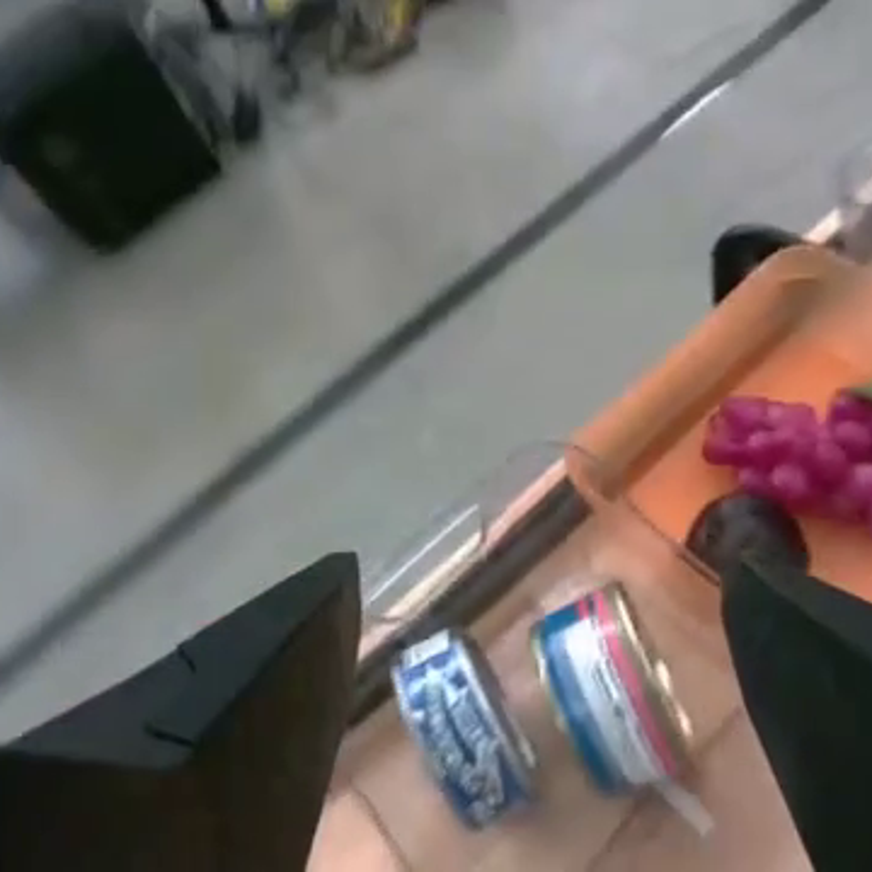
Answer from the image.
(1) Am I right that the can @ (475, 747) is wider than 1.7 cm? Answer yes or no.
Solution: yes
(2) What size is the can @ (475, 747) along its longest edge? Round it.
Solution: 8 cm
(3) What's the depth to the can @ (475, 747)? Round it.
Solution: 31 cm
